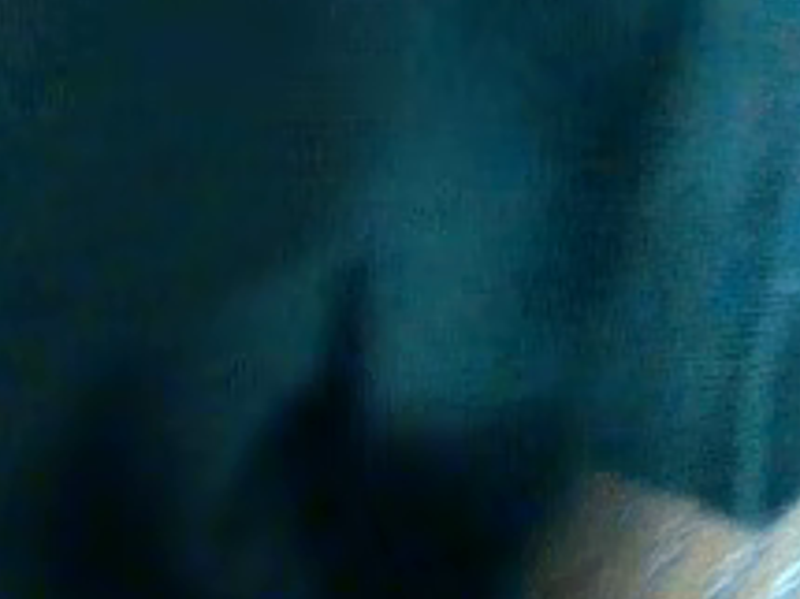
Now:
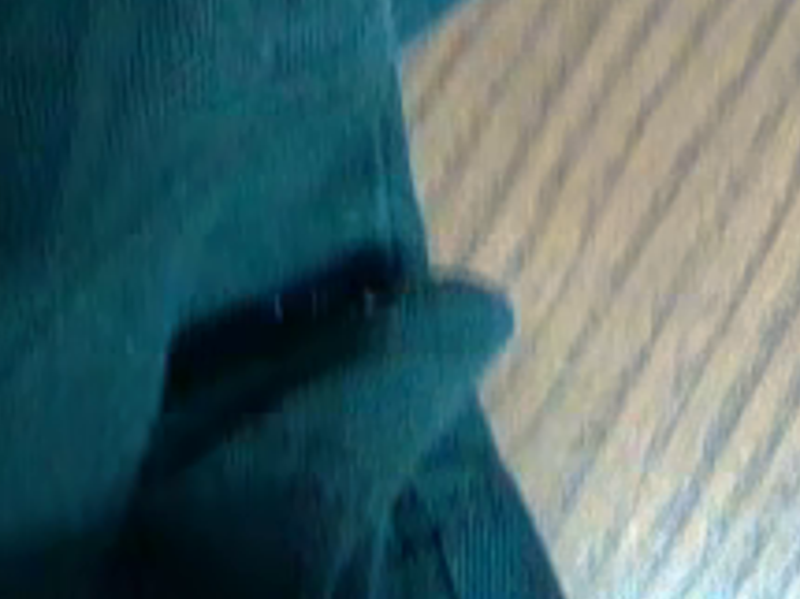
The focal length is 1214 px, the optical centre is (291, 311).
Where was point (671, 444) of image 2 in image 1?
out of view
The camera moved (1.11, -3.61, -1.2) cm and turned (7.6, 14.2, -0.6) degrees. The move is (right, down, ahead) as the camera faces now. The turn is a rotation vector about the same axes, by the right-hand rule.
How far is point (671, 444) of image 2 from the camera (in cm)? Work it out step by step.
Match in image 1: out of view, so can't triangulate
Depth by eye ~ 12.5 cm
